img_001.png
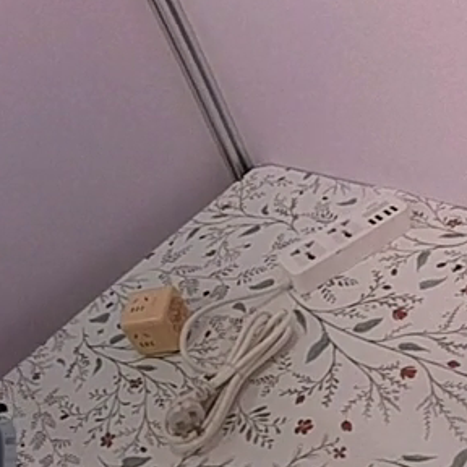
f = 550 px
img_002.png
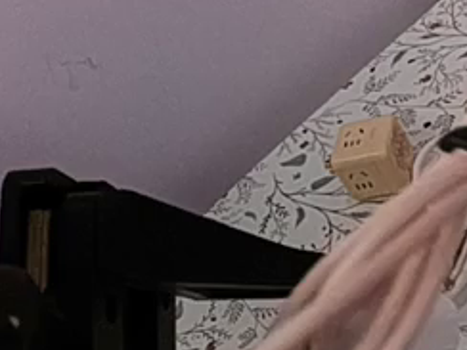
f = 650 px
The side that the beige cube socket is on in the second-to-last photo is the left.
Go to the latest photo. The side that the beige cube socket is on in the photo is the right.
